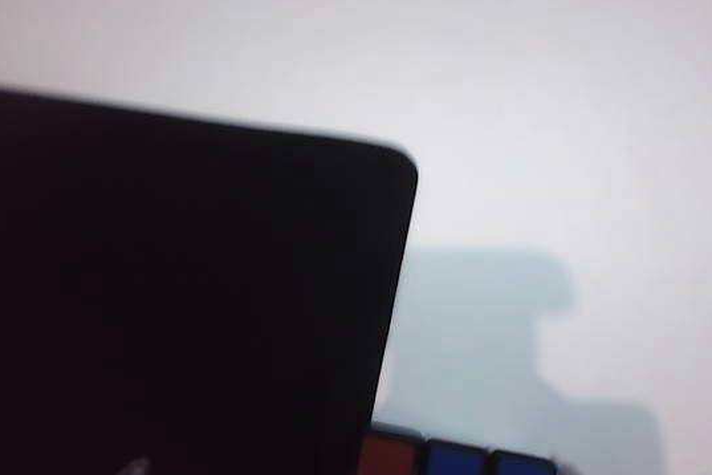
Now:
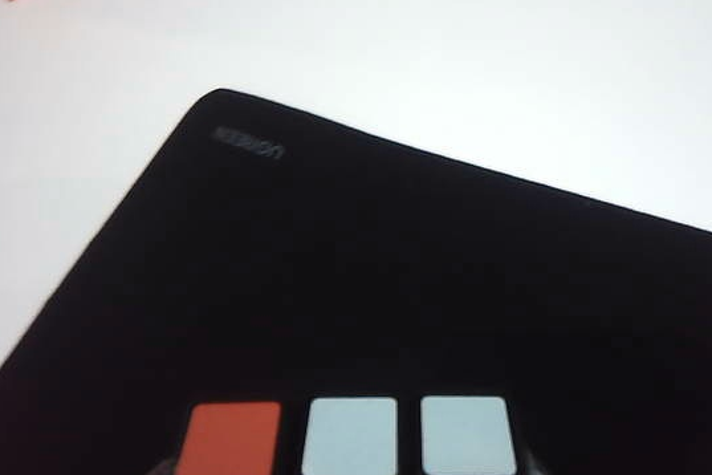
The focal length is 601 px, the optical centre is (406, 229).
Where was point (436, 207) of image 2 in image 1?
out of view
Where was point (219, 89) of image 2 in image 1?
out of view
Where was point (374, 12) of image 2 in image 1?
out of view
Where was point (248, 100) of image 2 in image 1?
out of view
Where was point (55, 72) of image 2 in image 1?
out of view
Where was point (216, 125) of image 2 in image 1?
out of view
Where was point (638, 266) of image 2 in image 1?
[64, 140]
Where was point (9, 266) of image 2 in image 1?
out of view
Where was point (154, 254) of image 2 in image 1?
out of view
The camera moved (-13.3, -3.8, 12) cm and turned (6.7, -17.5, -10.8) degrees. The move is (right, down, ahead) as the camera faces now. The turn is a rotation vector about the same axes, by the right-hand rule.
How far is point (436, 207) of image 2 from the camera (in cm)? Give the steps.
In image 1: out of view, so can't triangulate
Depth ~ 22.1 cm
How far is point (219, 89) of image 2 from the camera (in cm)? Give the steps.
In image 1: out of view, so can't triangulate
Depth ~ 27.8 cm
